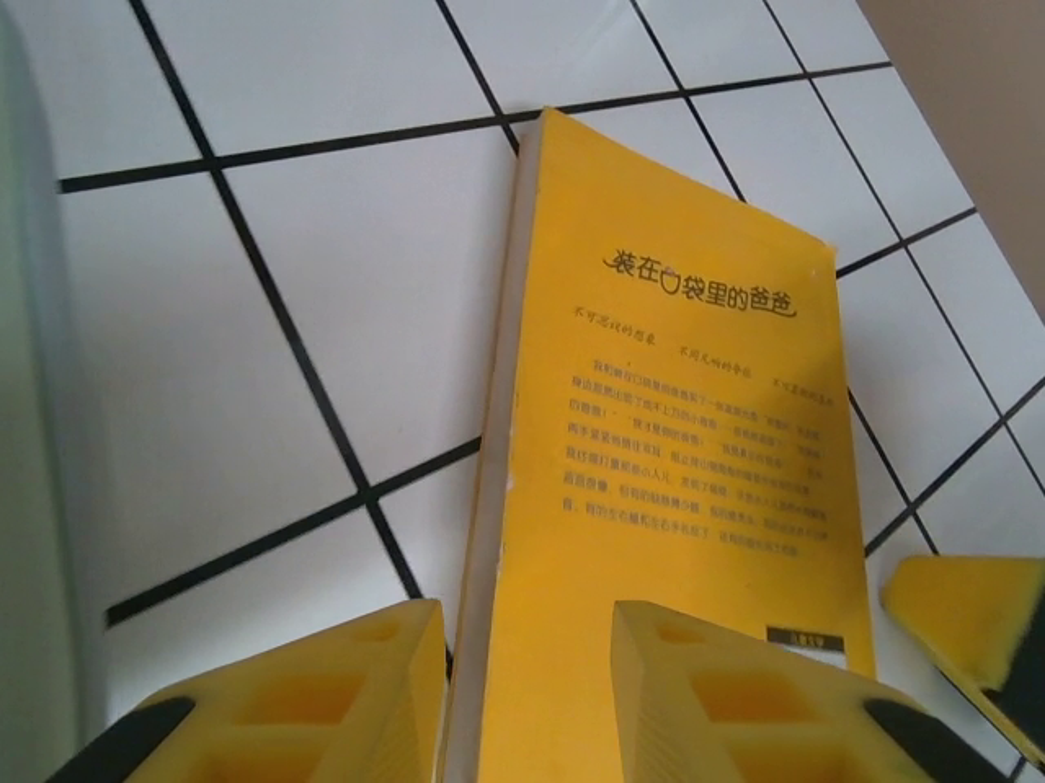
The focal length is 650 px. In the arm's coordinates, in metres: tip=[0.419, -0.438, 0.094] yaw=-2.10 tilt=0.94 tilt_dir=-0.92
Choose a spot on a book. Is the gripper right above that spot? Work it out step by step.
Book: at (678, 475)
Spot straight below the gripper: (379, 640)
Gap right in the image ~ 0.082 m
Gap up in the image ~ 0.047 m
Image right, in the arm's axes = (cos(yaw), sin(yaw)) = (cos(-2.10), sin(-2.10)) = (-0.505, -0.863)
Image up, in the arm's axes = (-sin(yaw), cos(yaw)) = (0.863, -0.505)
Move = gap right * image right + gap up * image up = 0.082 * (-0.505, -0.863) + 0.047 * (0.863, -0.505) = (-0.001, -0.095) m
New position = tip + move = (0.419, -0.438) + (-0.001, -0.095) = (0.418, -0.533) m
Distance to move = sqrt((-0.001)**2 + (-0.095)**2) = 0.095 m
Lined up (within 0.02 m)? 0.095 >= 0.02, so no
